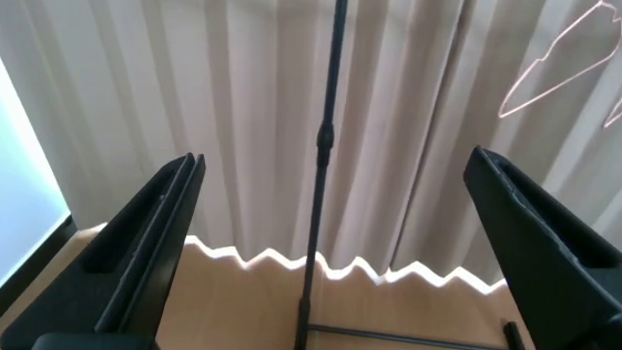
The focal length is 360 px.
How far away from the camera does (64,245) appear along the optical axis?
1497 millimetres

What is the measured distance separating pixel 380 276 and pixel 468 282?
1.234 ft

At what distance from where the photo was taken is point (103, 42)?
1051 millimetres

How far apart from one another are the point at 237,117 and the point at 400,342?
0.937m

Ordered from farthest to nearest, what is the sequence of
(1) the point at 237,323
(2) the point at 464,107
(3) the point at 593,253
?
1. (1) the point at 237,323
2. (2) the point at 464,107
3. (3) the point at 593,253

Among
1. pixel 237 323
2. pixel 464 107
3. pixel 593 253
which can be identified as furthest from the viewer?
pixel 237 323

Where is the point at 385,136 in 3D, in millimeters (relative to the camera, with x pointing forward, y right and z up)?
(1118, 226, 120)

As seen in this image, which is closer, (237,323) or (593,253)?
(593,253)

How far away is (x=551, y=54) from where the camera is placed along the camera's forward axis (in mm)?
938

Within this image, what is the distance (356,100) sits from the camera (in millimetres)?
1050

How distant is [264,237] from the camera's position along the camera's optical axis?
1.433 metres

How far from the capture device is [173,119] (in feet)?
3.835

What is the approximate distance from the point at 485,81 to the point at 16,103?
1523mm

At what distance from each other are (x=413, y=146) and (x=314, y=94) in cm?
33.5

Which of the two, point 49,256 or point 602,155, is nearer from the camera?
point 602,155

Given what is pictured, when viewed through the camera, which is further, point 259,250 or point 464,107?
point 259,250

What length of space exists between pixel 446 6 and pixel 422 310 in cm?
104.2

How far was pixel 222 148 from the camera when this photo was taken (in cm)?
120.2

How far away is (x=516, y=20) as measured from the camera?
89.1cm

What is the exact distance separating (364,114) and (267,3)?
1.307ft

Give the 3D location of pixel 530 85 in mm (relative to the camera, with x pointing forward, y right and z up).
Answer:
(989, 597, 244)

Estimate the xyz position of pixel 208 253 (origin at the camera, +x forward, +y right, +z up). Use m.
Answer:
(1.527, -0.432, -0.327)

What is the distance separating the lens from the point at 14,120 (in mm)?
1246
